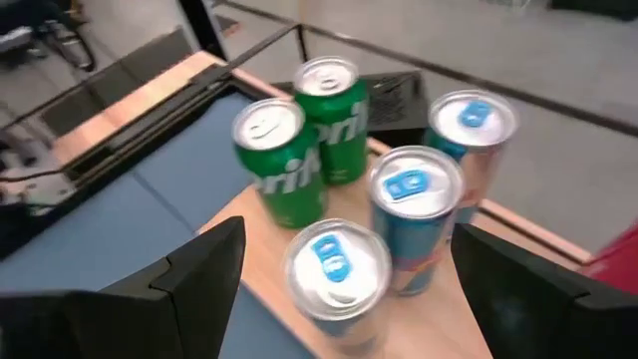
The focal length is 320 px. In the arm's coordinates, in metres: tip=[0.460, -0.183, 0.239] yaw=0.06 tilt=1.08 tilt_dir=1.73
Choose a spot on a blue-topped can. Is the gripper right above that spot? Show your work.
Blue-topped can: at (334, 269)
Where the gripper would land: (366, 292)
Error right in the image ≈ -0.014 m
Error up in the image ≈ 0.011 m
Image right, in the arm's axes = (cos(yaw), sin(yaw)) = (cos(0.06), sin(0.06)) = (0.998, 0.060)
Image up, in the arm's axes = (-sin(yaw), cos(yaw)) = (-0.060, 0.998)
Move = error right × image right + error up × image up = -0.014 × (0.998, 0.060) + 0.011 × (-0.060, 0.998) = (-0.015, 0.010) m
Goal = tip + move = (0.460, -0.183) + (-0.015, 0.010) = (0.445, -0.173) m
Distance to move = √((-0.015)² + 0.010²) = 0.018 m
Lined up (within 0.02 m)? 0.018 < 0.02, so yes
